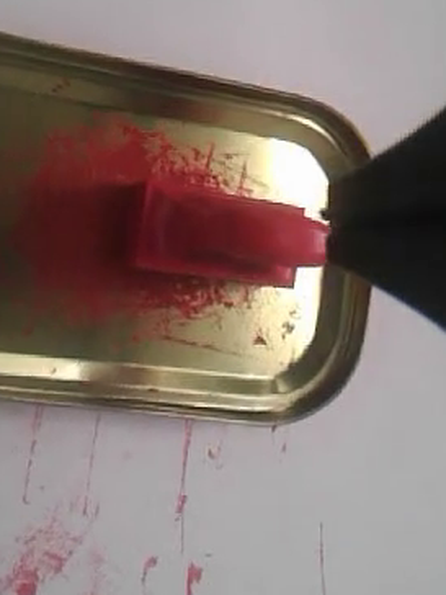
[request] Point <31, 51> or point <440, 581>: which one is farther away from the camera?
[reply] point <440, 581>
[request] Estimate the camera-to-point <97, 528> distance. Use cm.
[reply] 20
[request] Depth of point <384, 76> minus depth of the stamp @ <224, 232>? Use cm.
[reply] 3
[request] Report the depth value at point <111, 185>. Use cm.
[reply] 20
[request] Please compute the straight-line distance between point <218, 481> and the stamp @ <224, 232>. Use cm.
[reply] 7
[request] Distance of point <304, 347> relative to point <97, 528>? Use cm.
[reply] 7
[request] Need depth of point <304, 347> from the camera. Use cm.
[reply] 22
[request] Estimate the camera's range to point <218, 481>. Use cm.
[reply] 21
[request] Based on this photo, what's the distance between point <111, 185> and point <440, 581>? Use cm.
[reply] 14
